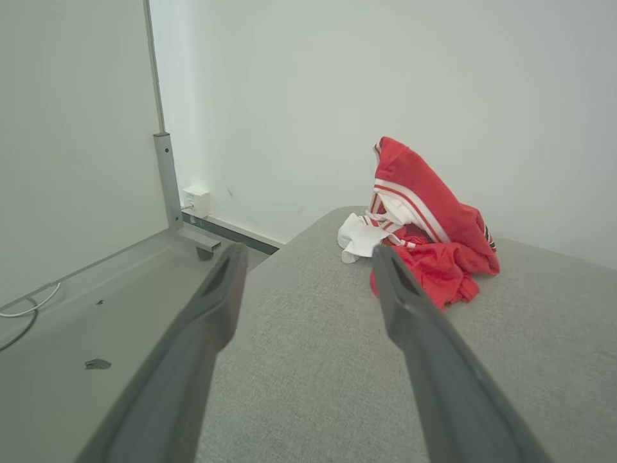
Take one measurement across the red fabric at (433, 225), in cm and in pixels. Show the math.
Real span ≈ 18.7 cm
Edges: (379, 151), (478, 288)
Apparent span = √((478 − 379)² + (288 − 151)²) = 169 px
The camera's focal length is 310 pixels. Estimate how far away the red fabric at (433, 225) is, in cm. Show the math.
Depth = focal length × real span ÷ apparent span = 310 × 18.7 ÷ 169 = 34.3 cm
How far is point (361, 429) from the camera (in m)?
0.234
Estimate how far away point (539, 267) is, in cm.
40.2
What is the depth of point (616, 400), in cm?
23.7
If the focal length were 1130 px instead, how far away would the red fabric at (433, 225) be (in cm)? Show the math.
Depth = focal length × real span ÷ apparent span = 1130 × 18.7 ÷ 169 = 125.0 cm
